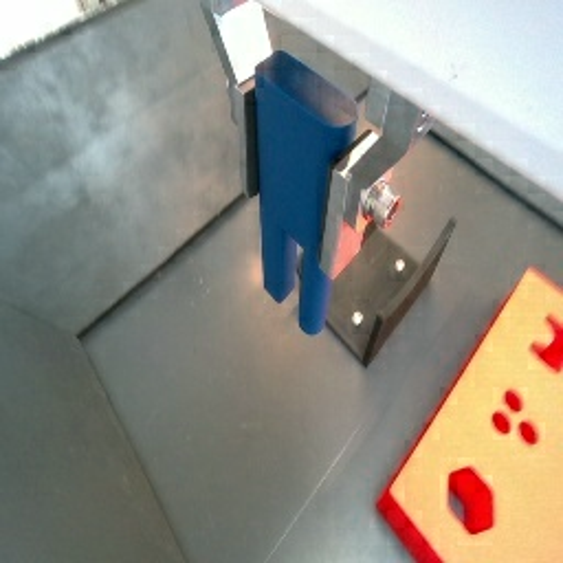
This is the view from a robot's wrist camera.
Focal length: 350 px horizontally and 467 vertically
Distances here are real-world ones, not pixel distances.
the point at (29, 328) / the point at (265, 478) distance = 9.8 inches.
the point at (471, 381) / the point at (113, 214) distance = 14.7 inches.
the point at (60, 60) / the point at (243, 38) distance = 13.2 inches.
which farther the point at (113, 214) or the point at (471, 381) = The point at (113, 214).
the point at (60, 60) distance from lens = 14.0 inches.
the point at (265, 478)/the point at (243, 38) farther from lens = The point at (265, 478).
